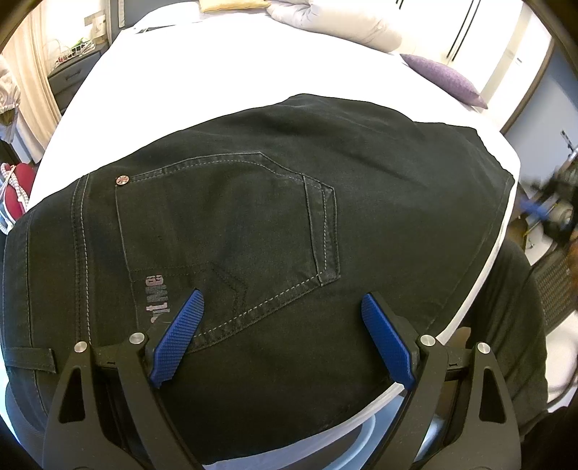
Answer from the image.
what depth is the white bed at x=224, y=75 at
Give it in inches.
11.0 inches
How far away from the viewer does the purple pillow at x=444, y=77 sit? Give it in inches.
24.7 inches
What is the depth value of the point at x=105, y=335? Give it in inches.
3.9 inches
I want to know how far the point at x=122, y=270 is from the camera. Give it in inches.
4.8 inches
